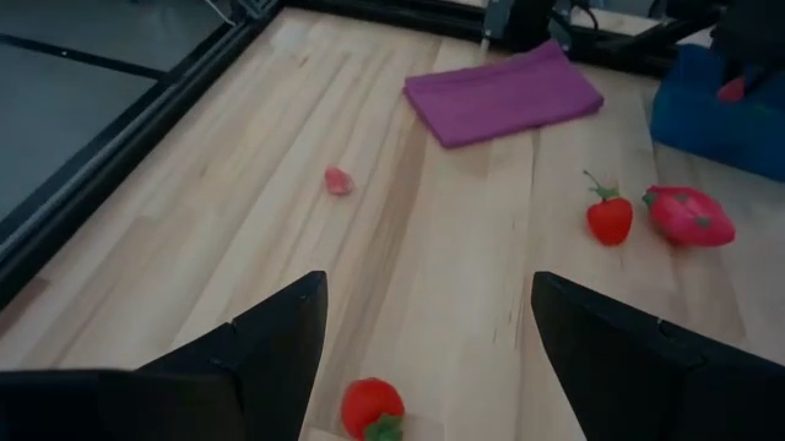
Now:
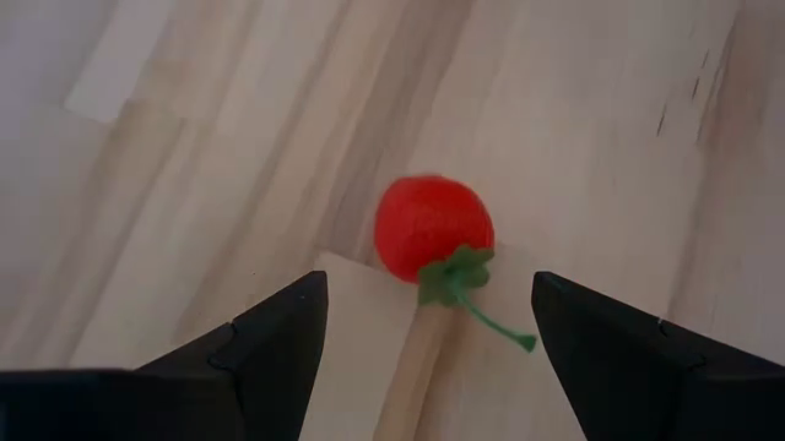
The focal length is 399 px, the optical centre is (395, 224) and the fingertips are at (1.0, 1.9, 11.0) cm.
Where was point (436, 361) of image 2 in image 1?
out of view
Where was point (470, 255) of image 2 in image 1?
[388, 419]
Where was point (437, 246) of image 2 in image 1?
[372, 415]
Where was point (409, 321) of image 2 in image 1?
out of view
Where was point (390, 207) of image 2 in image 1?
[349, 396]
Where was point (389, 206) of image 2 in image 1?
[348, 396]
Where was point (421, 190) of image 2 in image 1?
[364, 387]
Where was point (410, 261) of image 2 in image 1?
[358, 425]
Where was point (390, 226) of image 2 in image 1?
[349, 406]
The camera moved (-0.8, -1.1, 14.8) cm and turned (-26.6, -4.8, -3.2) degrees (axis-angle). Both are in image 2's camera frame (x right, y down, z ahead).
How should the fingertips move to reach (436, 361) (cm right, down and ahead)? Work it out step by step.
In image 1: out of view, so can't triangulate
Depth by eye ≈ 14.7 cm
Right of the camera = (x - centre x) × depth / focal length = (436 - 395) × 14.7 / 399 = 1.5 cm
Down from the camera = (y - centre y) × depth / focal length = (361 - 224) × 14.7 / 399 = 5.0 cm
Offset = (right, down, depth) - fingertips = (1.5, 5.0, 14.7) - (1.0, 1.9, 11.0) = (0.5, 3.1, 3.7) cm
Between the fingers? no
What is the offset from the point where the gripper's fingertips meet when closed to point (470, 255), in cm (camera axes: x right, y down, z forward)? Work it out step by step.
In image 1: (388, 419)
Lens distortion: small
With the camera's turn undone = (388, 419) rotated by (26.6, 4.8, 3.2) degrees = (416, 221)
Disparity in x = 416 - 470 = -54 px
Pixels from centre = 416 - 395 = 21 px
Depth = (focal length × move right - pixels from centre × move ahead) / disparity = (399 × (-0.8) - 21 × 14.8) / (-54) = (-319.2 - 310.8) / (-54) = -630 / (-54) = 11.7 cm
Right of the camera = (x - centre x) × depth / focal length = (470 - 395) × 11.7 / 399 = 2.2 cm
Down from the camera = (y - centre y) × depth / focal length = (255 - 224) × 11.7 / 399 = 0.9 cm
Offset = (right, down, depth) - fingertips = (2.2, 0.9, 11.7) - (1.0, 1.9, 11.0) = (1.2, -1.0, 0.7) cm
Between the fingers? maybe
